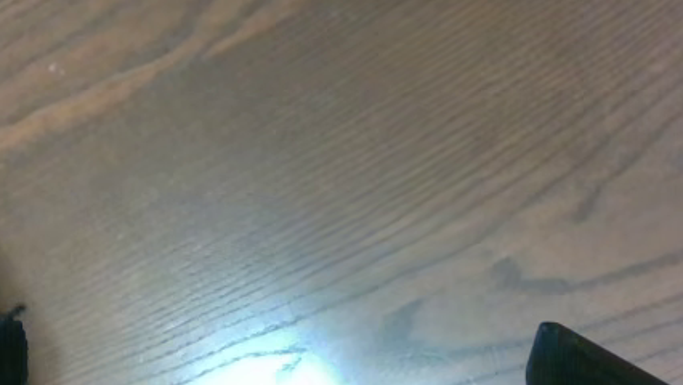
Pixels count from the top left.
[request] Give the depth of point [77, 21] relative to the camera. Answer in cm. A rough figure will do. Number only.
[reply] 28
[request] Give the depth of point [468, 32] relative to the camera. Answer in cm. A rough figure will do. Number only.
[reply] 30
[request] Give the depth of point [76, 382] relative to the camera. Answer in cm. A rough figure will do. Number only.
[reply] 31
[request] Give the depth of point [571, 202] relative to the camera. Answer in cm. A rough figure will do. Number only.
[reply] 32
